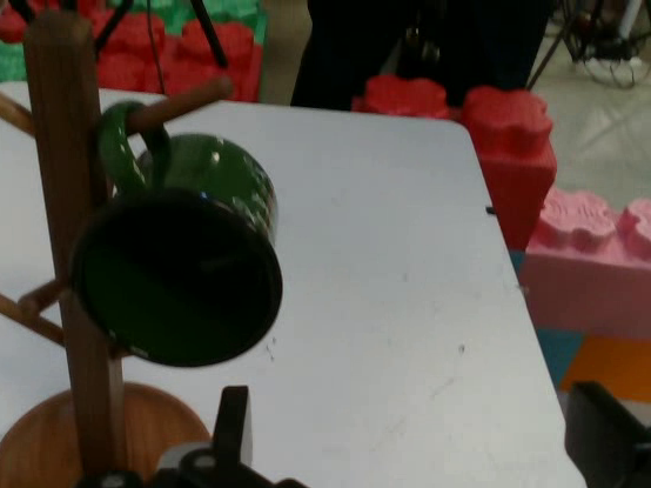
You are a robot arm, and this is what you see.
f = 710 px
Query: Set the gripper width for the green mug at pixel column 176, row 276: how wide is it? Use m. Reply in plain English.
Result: The real-world width of the green mug at pixel column 176, row 276 is close to 0.08m.
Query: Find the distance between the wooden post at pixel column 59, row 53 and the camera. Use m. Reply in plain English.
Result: The depth of the wooden post at pixel column 59, row 53 is 0.26m.
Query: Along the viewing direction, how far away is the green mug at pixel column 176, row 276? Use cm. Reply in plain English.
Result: The z-distance from the camera to the green mug at pixel column 176, row 276 is 35cm.
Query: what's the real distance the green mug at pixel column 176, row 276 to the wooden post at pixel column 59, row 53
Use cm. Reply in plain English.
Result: The vector from the green mug at pixel column 176, row 276 to the wooden post at pixel column 59, row 53 has a length of 13cm.
